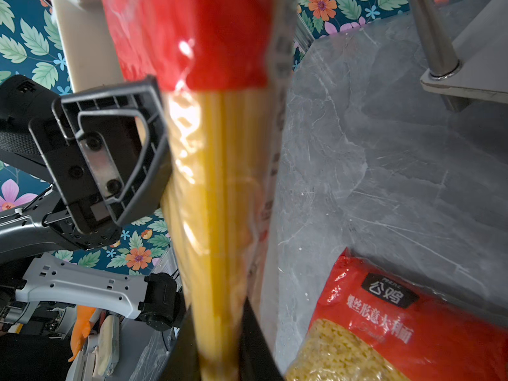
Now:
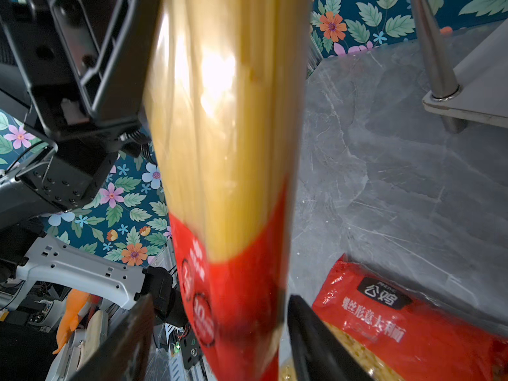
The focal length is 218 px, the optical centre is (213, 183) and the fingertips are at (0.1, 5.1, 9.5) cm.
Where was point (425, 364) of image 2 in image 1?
[435, 366]
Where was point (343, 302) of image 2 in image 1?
[348, 300]
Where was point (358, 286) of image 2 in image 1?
[362, 283]
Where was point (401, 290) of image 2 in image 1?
[407, 285]
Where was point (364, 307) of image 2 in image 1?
[370, 306]
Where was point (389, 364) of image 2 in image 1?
[398, 367]
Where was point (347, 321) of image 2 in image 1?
[353, 321]
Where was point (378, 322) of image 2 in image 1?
[385, 321]
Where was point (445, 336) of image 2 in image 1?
[455, 335]
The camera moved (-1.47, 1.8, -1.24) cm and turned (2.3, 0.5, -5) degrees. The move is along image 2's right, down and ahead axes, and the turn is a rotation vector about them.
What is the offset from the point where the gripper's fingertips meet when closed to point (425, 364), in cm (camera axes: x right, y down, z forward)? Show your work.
In image 1: (435, 366)
Lens distortion: small
With the camera's turn undone = (435, 366) rotated by (-2.3, -0.5, 5) degrees = (422, 399)
Shift in y = 399 - 364 = 35 px
Pixels from centre = 399 - 183 = 216 px
Depth = (focal length * move down - pixels from centre * move ahead) / shift = (218 * 1.8 - 216 * (-1.24)) / 35 = (392.4 - (-267.84)) / 35 = 660.24 / 35 = 18.9 cm
Right of the camera ~ 18.5 cm
Down from the camera ~ 14.8 cm
From the fingertips = (right, down, depth) - fingertips = (18.5, 14.8, 18.9) - (0.1, 5.1, 9.5) = (18.4, 9.7, 9.4) cm
Would the fingertips close on that exact spot? no
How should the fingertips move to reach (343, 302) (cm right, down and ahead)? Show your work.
In image 1: (348, 300)
Lens distortion: small
With the camera's turn undone = (348, 300) rotated by (-2.3, -0.5, 5) degrees = (337, 322)
Shift in y = 322 - 302 = 20 px
Pixels from centre = 322 - 183 = 139 px
Depth = (focal length * move down - pixels from centre * move ahead) / shift = (218 * 1.8 - 139 * (-1.24)) / 20 = (392.4 - (-172.36)) / 20 = 564.76 / 20 = 28.2 cm
Right of the camera ~ 16.8 cm
Down from the camera ~ 14.4 cm
From the fingertips = (right, down, depth) - fingertips = (16.8, 14.4, 28.2) - (0.1, 5.1, 9.5) = (16.7, 9.3, 18.7) cm
Would the fingertips close on that exact spot? no
